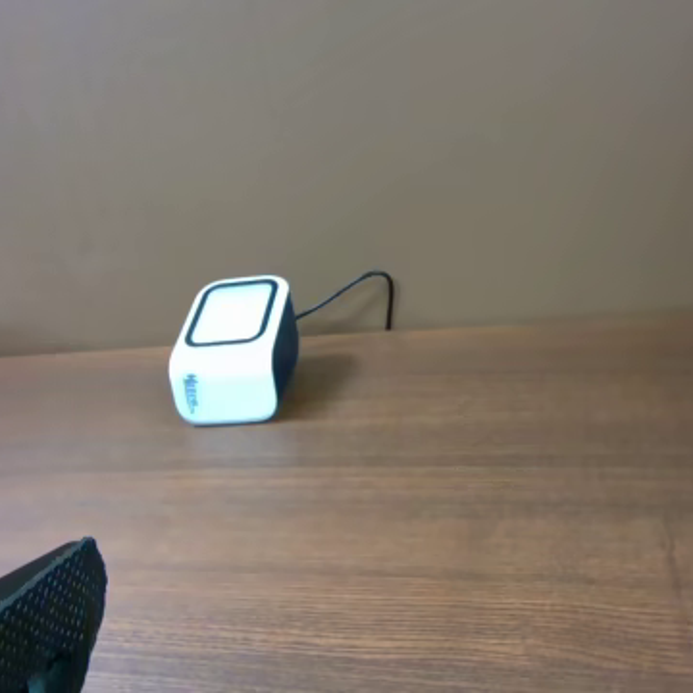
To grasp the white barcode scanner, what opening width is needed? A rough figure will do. approx. 4 in
